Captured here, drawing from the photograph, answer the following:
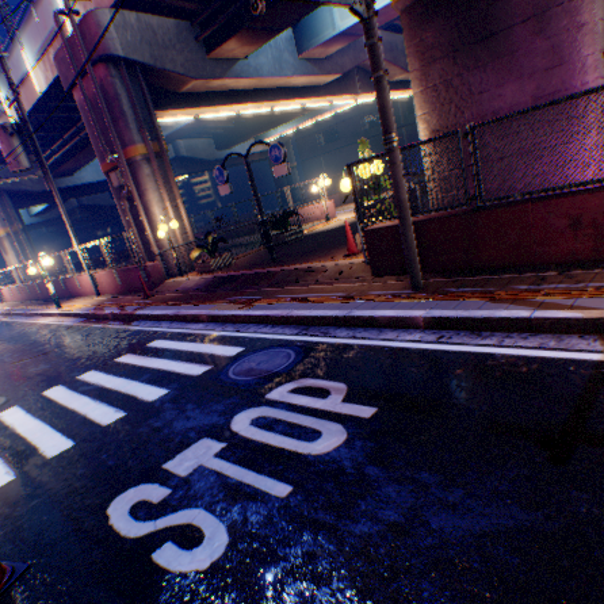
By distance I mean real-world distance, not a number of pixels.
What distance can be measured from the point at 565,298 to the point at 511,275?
1.49 m

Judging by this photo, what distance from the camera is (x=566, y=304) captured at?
524 cm

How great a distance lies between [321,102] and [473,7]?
19.4 metres

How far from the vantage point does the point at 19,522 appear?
13.1ft

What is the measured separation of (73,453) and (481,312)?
545 cm

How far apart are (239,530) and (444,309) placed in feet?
13.7

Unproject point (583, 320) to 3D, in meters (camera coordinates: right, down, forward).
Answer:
(3.03, 0.22, 4.79)

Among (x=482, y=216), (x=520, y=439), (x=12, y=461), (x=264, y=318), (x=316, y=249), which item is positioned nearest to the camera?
(x=520, y=439)

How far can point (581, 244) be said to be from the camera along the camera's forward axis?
6327 millimetres

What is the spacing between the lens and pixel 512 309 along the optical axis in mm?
5503

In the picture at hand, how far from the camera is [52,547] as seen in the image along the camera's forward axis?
3.49m

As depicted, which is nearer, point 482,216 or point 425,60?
point 482,216

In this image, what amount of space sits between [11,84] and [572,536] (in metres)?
21.5

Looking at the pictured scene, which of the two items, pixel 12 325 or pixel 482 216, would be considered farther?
pixel 12 325

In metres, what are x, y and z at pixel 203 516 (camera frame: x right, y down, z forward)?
(-0.81, 1.78, 3.41)

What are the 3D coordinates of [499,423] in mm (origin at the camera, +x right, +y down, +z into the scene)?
(1676, 1051, 3680)

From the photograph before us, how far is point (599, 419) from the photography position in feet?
11.2

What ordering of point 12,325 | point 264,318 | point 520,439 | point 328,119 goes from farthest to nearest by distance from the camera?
point 328,119, point 12,325, point 264,318, point 520,439

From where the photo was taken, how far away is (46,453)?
5345mm

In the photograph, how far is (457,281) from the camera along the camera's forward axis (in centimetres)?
731

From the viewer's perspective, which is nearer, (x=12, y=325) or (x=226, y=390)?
(x=226, y=390)

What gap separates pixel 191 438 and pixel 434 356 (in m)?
3.01

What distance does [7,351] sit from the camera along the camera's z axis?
1326cm
